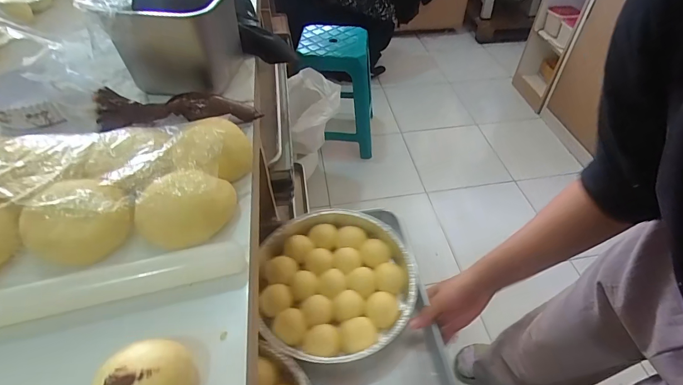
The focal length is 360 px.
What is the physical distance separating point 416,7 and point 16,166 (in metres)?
2.013

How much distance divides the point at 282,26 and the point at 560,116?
1368mm

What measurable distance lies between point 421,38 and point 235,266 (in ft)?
7.639

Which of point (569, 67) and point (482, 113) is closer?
point (569, 67)

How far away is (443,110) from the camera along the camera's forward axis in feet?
5.874

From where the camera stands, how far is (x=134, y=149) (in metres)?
0.327

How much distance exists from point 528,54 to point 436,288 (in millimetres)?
1794

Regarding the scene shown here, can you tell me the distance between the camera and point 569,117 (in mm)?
1642

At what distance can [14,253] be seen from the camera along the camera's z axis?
289 millimetres

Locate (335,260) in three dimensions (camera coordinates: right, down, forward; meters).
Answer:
(-0.008, 0.100, 0.525)

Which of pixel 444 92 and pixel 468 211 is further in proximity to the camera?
pixel 444 92

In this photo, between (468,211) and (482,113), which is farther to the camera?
(482,113)

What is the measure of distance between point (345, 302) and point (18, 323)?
12.72 inches

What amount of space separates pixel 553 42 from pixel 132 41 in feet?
5.682

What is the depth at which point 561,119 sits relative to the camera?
65.29 inches

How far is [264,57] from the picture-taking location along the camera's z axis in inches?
21.45

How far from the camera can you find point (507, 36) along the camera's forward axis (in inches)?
85.05

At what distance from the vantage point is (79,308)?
27.2 centimetres

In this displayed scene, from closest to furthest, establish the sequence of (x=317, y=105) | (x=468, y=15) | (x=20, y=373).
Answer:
(x=20, y=373)
(x=317, y=105)
(x=468, y=15)

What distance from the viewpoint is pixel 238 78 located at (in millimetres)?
497

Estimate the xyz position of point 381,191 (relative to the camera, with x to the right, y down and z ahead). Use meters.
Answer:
(0.166, -0.003, 1.424)

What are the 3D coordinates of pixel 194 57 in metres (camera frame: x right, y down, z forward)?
(-0.175, -0.162, 0.437)

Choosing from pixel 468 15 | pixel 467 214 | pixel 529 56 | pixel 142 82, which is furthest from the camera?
pixel 468 15
